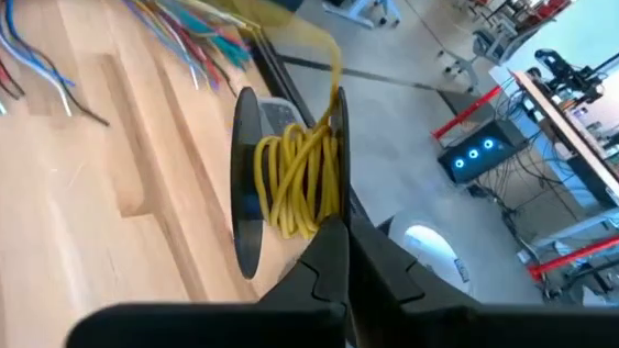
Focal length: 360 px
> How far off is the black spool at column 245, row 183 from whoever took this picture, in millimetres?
Its depth is about 127 millimetres.
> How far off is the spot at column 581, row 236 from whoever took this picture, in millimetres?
Its depth is about 2727 millimetres.
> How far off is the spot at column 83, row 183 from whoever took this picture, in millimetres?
Its depth is about 273 millimetres.
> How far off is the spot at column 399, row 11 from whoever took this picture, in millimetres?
Its depth is about 4228 millimetres.
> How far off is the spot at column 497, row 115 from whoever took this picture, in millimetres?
Its depth is about 2745 millimetres.
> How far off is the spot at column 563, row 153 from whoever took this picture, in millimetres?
Its depth is about 2560 millimetres.
